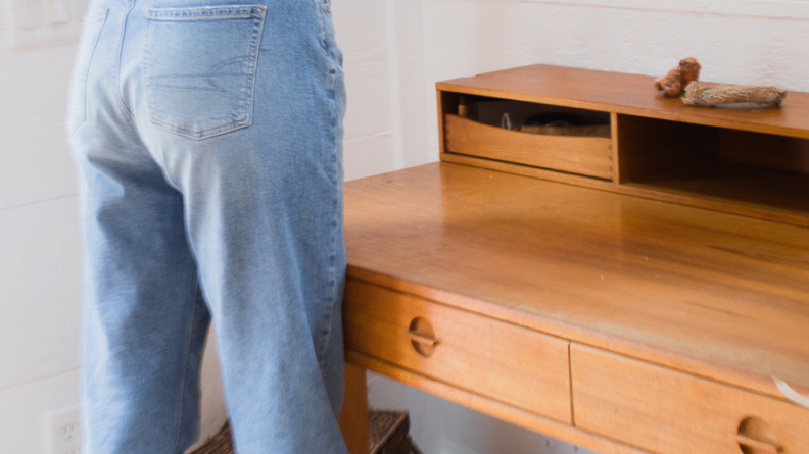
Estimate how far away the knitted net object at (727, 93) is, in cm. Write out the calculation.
Opposite edges: (682, 93), (784, 99)
Physical size ≈ 13.3 cm
Size in the image = sqrt((784 - 682)^2 + (99 - 93)^2) = 102 px
Focal length ≈ 1280 px
Distance = focal length * physical size / size in the image = 1280 * 13.3 / 102 = 166.9 cm
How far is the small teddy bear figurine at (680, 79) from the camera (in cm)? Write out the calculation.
Opposite edges: (659, 92), (698, 61)
Physical size ≈ 7.1 cm
Size in the image = sqrt((698 - 659)^2 + (92 - 61)^2) = 50 px
Distance = focal length * physical size / size in the image = 1280 * 7.1 / 50 = 181.8 cm
